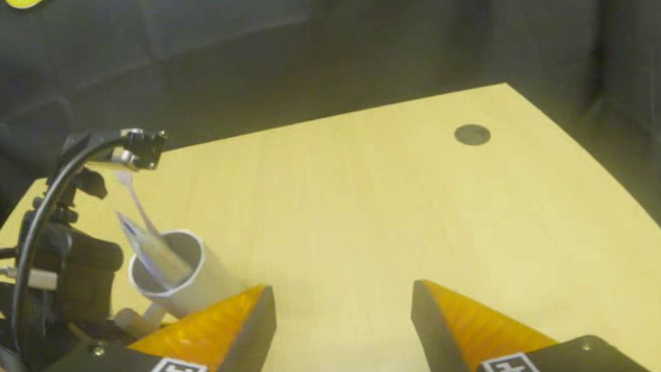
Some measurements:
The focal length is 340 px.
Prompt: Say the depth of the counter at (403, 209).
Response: Maybe 386 mm.

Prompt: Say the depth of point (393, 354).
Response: Maybe 250 mm.

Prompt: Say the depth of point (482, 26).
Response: Maybe 497 mm.

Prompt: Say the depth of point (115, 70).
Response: Maybe 560 mm.

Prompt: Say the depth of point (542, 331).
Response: Maybe 224 mm.

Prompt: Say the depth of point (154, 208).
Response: Maybe 470 mm.

